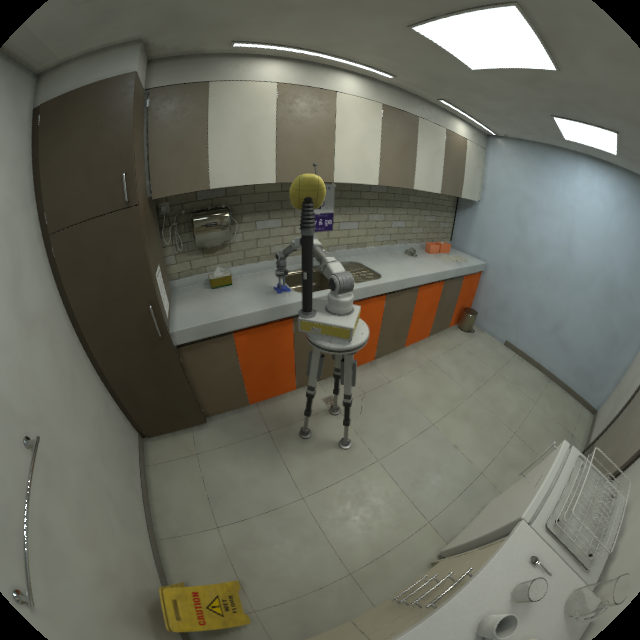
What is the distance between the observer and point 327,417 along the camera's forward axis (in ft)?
6.354

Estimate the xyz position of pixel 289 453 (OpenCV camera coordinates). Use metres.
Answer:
(-0.220, 0.963, 1.645)

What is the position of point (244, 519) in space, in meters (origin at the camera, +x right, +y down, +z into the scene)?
(-0.472, 1.247, 1.189)

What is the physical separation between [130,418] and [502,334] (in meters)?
4.118

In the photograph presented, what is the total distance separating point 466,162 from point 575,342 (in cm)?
240.1

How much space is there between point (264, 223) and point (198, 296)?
787 mm

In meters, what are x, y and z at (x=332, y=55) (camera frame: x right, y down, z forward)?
(0.079, -1.670, 0.968)

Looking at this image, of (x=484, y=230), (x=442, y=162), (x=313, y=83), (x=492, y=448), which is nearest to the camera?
(x=313, y=83)

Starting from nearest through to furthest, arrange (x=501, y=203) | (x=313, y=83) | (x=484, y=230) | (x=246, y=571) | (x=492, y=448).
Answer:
(x=246, y=571) → (x=313, y=83) → (x=492, y=448) → (x=501, y=203) → (x=484, y=230)

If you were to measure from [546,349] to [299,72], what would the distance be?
366.1cm

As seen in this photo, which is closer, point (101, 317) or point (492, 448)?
point (101, 317)

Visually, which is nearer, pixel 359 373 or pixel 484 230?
pixel 359 373

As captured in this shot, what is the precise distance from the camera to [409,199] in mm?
2492

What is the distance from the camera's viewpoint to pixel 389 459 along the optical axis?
160.0 centimetres

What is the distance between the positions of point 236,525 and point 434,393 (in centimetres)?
196.2

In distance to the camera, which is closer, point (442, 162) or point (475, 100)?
point (475, 100)

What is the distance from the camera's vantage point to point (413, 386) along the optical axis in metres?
2.222

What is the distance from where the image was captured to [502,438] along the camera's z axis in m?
1.626

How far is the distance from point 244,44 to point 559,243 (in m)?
3.280

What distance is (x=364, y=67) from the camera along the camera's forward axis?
1.107m

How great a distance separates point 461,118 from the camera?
180.0 centimetres

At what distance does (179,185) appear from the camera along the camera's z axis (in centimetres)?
119.5

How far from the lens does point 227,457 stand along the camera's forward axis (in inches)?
61.75
